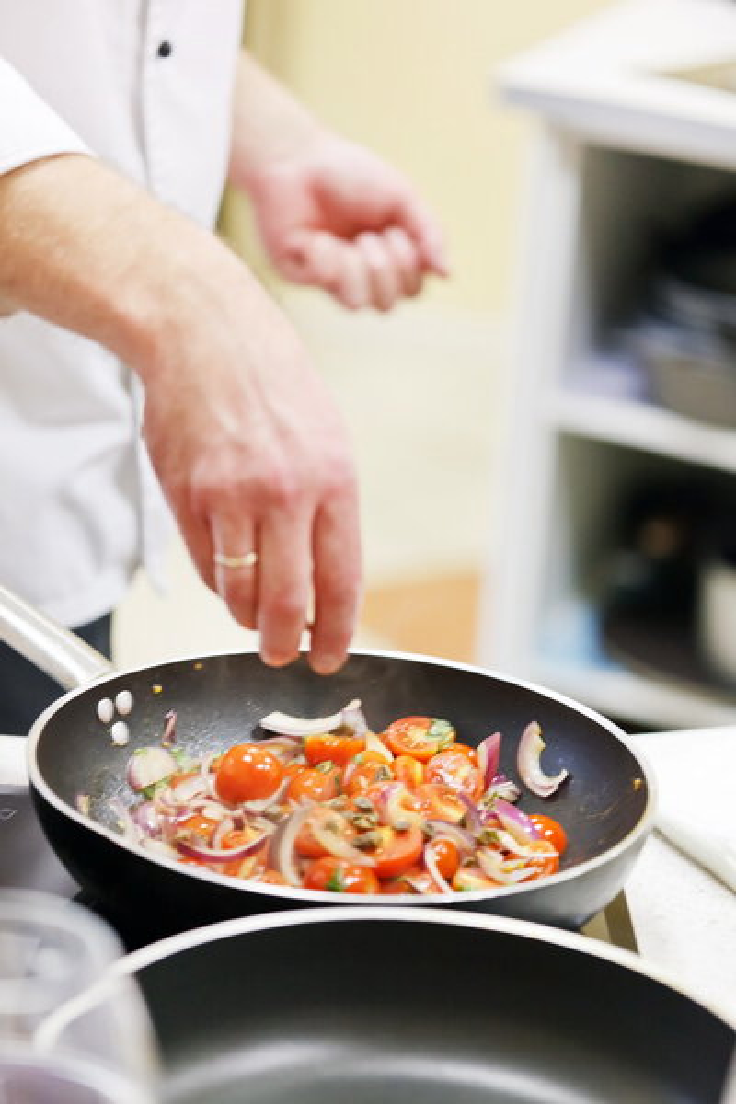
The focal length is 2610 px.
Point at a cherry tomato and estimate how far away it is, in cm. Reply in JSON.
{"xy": [341, 876], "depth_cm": 113.2}
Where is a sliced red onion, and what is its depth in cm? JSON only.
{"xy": [315, 724], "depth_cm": 129.6}
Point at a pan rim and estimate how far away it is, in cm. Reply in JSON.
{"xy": [326, 897], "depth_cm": 108.6}
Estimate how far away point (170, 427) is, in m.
1.203
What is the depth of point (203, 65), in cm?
170.7
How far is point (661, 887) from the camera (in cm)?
128.5
